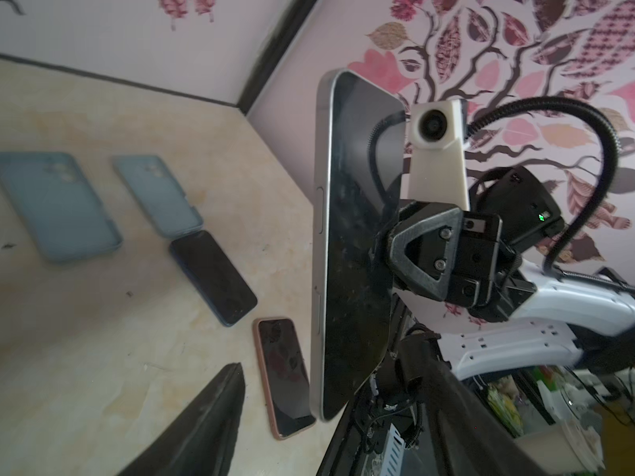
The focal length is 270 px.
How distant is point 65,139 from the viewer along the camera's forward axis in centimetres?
39.9

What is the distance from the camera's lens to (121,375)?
0.962 feet

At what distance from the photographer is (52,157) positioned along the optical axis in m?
0.370

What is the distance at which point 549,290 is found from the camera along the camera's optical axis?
0.300 meters

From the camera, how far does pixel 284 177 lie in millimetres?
764

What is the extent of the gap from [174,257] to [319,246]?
1.186 feet

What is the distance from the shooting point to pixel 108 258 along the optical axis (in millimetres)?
347

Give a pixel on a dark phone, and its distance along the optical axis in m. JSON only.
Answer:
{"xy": [213, 276], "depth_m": 0.422}

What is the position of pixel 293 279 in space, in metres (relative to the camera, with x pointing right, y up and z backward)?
(-0.047, -0.077, -0.546)

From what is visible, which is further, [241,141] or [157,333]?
[241,141]

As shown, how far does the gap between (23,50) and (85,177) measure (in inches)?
10.15

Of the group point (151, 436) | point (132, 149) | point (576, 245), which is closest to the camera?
point (151, 436)

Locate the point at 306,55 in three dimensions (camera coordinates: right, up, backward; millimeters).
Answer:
(-31, 506, -771)

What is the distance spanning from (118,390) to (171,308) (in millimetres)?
98

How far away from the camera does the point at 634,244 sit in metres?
0.551

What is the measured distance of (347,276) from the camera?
0.399ft

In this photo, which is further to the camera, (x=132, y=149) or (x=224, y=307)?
(x=132, y=149)

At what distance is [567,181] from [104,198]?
894mm
